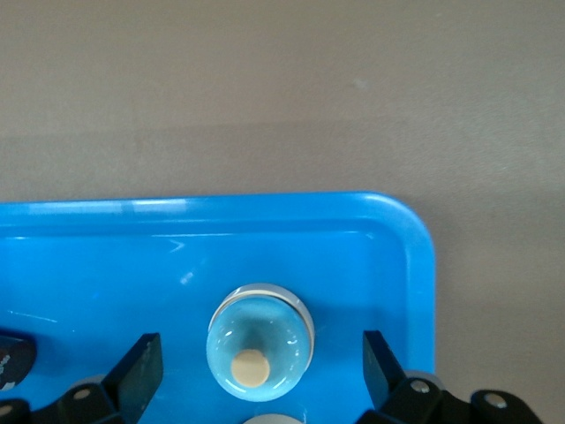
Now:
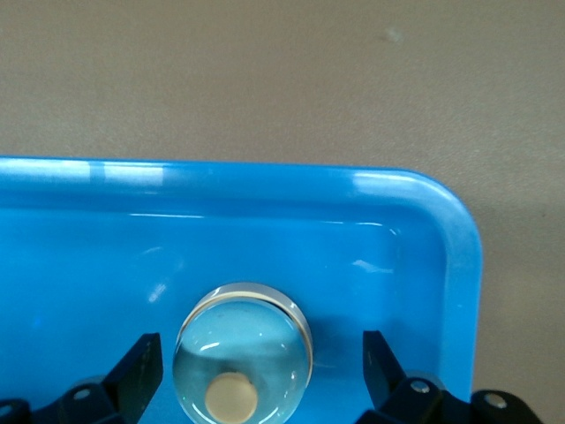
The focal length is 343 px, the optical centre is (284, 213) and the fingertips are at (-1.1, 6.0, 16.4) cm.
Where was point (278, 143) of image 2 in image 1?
[276, 173]
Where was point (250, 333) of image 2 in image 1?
[262, 321]
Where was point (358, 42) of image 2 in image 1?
[333, 91]
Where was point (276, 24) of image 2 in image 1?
[269, 82]
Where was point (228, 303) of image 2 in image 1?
[245, 299]
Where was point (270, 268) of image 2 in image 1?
[277, 271]
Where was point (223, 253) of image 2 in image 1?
[240, 260]
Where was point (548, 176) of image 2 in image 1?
[494, 185]
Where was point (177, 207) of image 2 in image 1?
[197, 228]
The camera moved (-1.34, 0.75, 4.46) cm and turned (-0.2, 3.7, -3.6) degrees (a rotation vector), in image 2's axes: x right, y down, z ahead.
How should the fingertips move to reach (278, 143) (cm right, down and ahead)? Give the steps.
In image 1: (276, 173)
Lens distortion: small
With the camera's turn undone = (276, 173) rotated by (0.2, -3.7, 3.6) degrees = (256, 171)
Disparity in y = 171 - 143 = 28 px
Pixels from centre = 171 - 213 = -42 px
Depth = (focal length * move down - pixels from centre * move ahead) / disparity = (343 * 0.75 - (-42) * 4.46) / 28 = (257.25 - (-187.32)) / 28 = 444.57 / 28 = 15.9 cm
Right of the camera = (x - centre x) * depth / focal length = (278 - 284) * 15.9 / 343 = -0.3 cm
Down from the camera = (y - centre y) * depth / focal length = (143 - 213) * 15.9 / 343 = -3.2 cm
Offset = (right, down, depth) - fingertips = (-0.3, -3.2, 15.9) - (-1.1, 6.0, 16.4) = (0.8, -9.2, -0.5) cm
Would the fingertips close on that exact spot? no
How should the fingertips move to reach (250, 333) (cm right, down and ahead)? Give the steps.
In image 1: (262, 321)
Lens distortion: small
With the camera's turn undone = (262, 321) rotated by (0.2, -3.7, 3.6) degrees = (233, 318)
Disparity in x = 233 - 250 = -17 px
Pixels from centre = 233 - 284 = -51 px
Depth = (focal length * move right - pixels from centre * move ahead) / disparity = (343 * (-1.34) - (-51) * 4.46) / (-17) = (-459.62 - (-227.46)) / (-17) = -232.16 / (-17) = 13.7 cm
Right of the camera = (x - centre x) * depth / focal length = (250 - 284) * 13.7 / 343 = -1.4 cm
Down from the camera = (y - centre y) * depth / focal length = (333 - 213) * 13.7 / 343 = 4.8 cm
Offset = (right, down, depth) - fingertips = (-1.4, 4.8, 13.7) - (-1.1, 6.0, 16.4) = (-0.3, -1.2, -2.7) cm
Would the fingertips close on that exact spot? maybe
